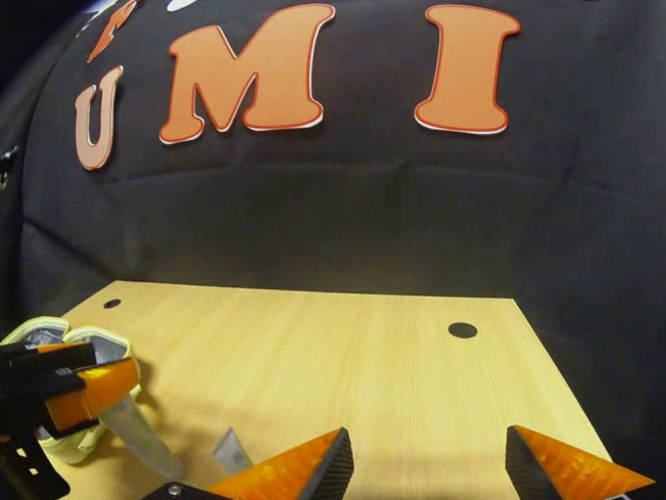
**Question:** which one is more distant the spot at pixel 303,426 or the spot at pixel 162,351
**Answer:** The spot at pixel 162,351.

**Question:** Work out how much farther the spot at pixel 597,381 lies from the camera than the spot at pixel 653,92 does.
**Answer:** 8.4 inches.

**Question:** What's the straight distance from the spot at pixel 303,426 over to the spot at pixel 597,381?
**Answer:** 28.9 inches.

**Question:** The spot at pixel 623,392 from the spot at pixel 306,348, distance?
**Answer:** 29.6 inches.

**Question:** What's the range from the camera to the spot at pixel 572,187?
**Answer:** 20.1 inches.

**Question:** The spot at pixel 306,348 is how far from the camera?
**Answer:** 20.8 inches.

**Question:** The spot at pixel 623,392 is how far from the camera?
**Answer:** 18.9 inches.

